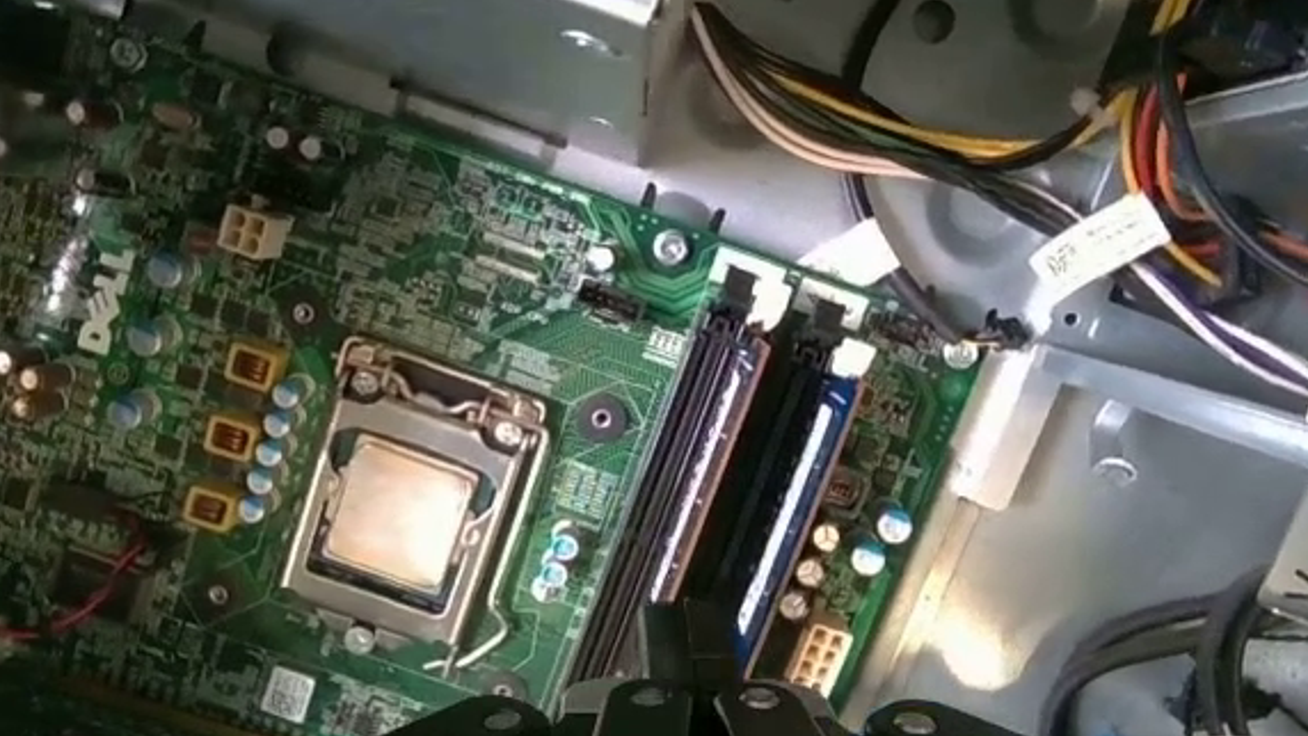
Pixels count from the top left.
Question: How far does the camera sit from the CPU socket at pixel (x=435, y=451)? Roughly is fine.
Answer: 21 centimetres.

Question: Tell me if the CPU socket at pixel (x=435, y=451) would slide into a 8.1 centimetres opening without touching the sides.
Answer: Yep.

